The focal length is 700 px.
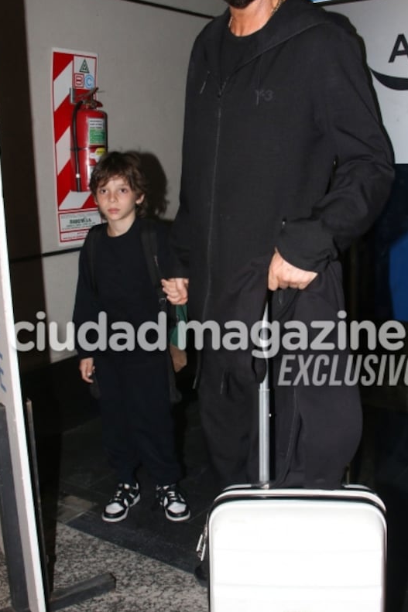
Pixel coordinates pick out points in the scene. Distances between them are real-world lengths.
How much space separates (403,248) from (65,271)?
1598 mm

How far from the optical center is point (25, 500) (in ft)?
6.24

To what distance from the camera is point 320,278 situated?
1.59 m

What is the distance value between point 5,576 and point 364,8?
2.29 meters

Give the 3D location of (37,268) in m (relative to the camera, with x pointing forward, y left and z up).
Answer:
(3.28, 0.78, 0.17)

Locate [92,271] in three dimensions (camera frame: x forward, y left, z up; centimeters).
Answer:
(262, 42, 13)

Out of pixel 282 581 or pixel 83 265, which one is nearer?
pixel 282 581

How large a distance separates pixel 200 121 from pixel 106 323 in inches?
42.5

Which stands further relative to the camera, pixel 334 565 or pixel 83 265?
pixel 83 265

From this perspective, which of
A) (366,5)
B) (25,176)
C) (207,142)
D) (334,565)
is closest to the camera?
(334,565)

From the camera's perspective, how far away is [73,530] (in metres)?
2.63

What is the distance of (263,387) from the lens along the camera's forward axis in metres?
1.62

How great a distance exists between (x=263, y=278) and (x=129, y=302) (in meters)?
1.09

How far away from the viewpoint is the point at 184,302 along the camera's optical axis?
2054 millimetres

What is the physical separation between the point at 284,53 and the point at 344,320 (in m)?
0.64

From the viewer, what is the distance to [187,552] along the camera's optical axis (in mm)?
2442

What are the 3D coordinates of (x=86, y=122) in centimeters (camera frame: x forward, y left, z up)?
(327, 55, 86)

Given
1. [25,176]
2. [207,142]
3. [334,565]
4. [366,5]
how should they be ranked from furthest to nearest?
[25,176]
[366,5]
[207,142]
[334,565]

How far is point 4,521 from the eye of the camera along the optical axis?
198 cm

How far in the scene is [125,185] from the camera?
8.41 ft

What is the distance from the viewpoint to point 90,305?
263cm

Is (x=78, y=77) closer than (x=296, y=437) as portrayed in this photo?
No

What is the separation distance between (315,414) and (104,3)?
2.61m
